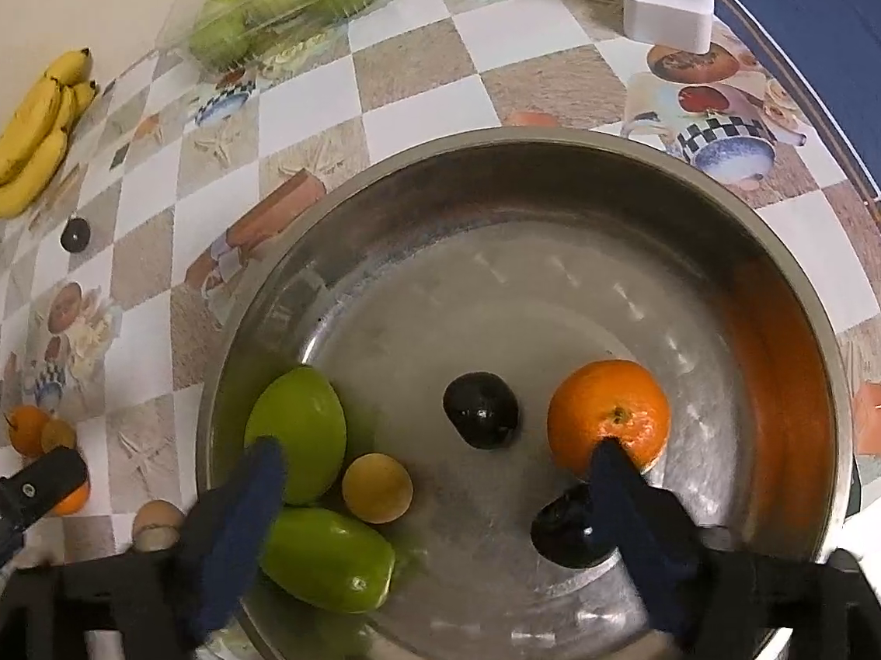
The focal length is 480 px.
To approach the green fruit at pixel [300, 409], should a gripper at the image's centre head left or right in the picture? Answer: left
If I crop a thin strip at a time from the right side, which of the green fruit at pixel [300, 409] or the dark cherry at pixel [481, 406] stays in the picture longer? Answer: the green fruit
